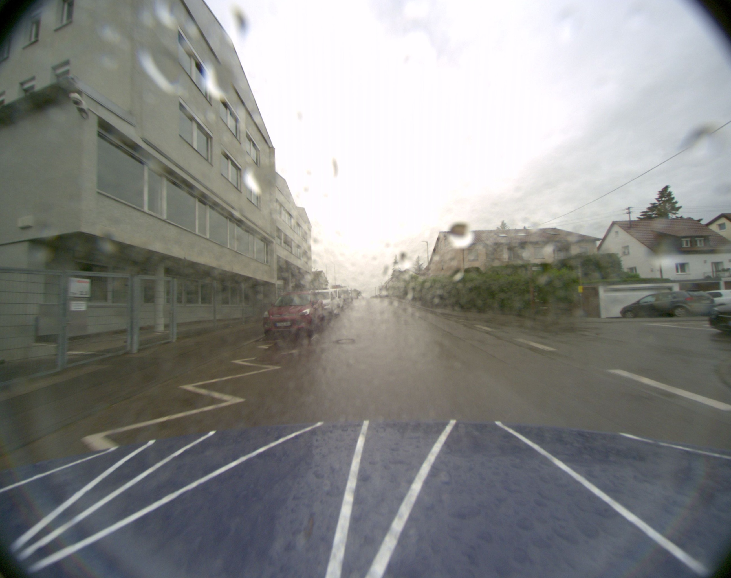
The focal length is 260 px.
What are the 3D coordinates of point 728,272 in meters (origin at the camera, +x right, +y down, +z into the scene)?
(40.34, -2.18, 28.68)

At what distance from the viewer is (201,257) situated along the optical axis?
1263cm

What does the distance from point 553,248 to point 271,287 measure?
98.5ft

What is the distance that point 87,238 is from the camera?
7061mm

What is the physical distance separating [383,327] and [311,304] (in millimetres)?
3517

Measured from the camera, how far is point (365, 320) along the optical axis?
1444cm

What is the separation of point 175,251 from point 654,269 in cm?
4408

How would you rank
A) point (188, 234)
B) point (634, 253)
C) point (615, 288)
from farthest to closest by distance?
point (634, 253) > point (615, 288) > point (188, 234)

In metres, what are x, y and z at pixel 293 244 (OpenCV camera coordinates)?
(-10.33, -6.60, 35.89)

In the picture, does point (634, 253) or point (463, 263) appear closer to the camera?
point (463, 263)

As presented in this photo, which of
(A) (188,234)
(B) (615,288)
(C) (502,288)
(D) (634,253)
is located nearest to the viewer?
(A) (188,234)

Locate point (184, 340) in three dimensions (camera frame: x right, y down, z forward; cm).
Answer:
(-662, 177, 928)

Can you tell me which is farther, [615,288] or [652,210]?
[652,210]

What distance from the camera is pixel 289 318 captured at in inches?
349

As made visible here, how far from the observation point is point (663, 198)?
45874 mm

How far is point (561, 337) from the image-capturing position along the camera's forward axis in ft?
42.2

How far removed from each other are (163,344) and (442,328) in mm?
10257

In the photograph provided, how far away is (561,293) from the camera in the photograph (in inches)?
507

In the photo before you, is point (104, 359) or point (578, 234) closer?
point (104, 359)

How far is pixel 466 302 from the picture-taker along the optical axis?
1619 centimetres

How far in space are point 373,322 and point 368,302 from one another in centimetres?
2019

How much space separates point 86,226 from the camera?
7.03 m

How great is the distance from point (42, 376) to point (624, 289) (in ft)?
87.9
